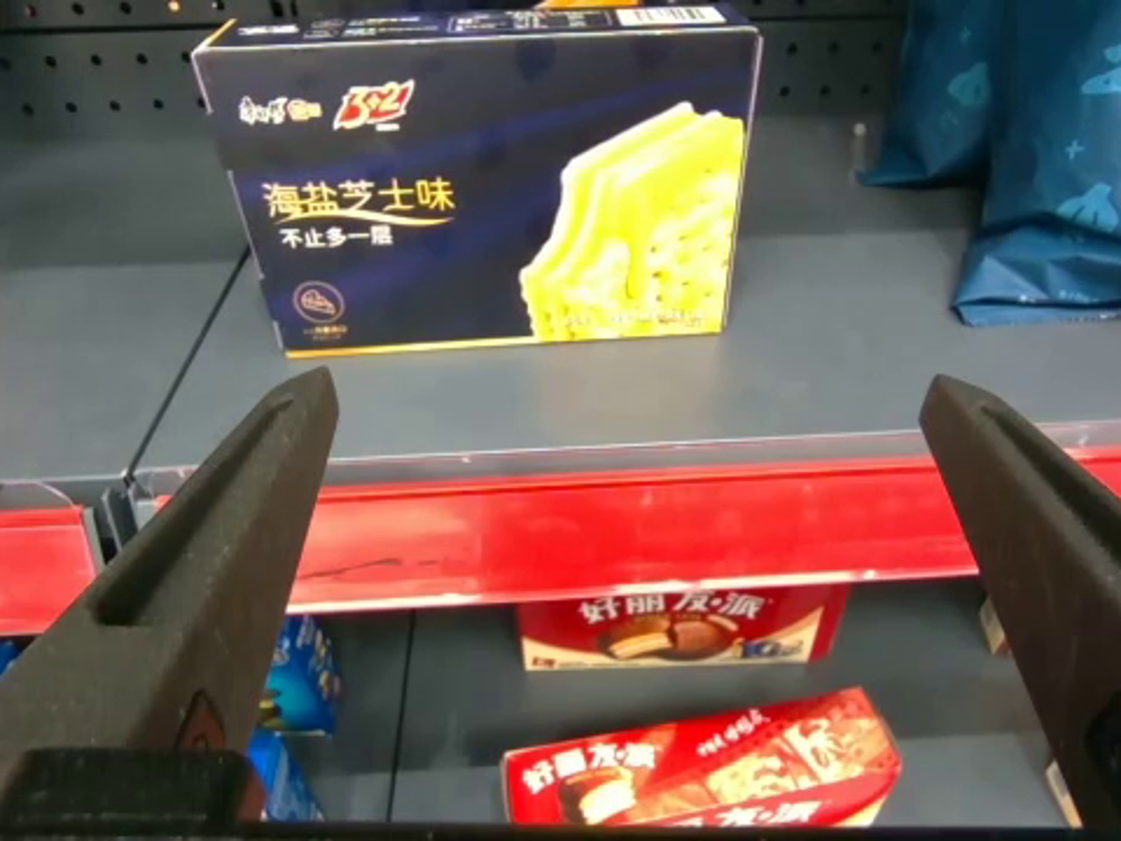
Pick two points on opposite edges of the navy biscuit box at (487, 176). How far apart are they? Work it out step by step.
Real size ≈ 16.9 cm
Endpoints: (234, 190), (743, 162)
Size in pixels = √((743 − 234)² + (190 − 162)²) = 510 px
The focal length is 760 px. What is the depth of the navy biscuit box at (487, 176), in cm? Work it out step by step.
Depth = focal length × real size / size in pixels = 760 × 16.9 / 510 = 25.2 cm
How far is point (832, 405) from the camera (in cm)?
25.3
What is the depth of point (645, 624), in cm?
60.7
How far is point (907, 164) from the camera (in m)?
0.375
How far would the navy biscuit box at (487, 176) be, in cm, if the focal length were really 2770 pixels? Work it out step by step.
Depth = focal length × real size / size in pixels = 2770 × 16.9 / 510 = 91.8 cm
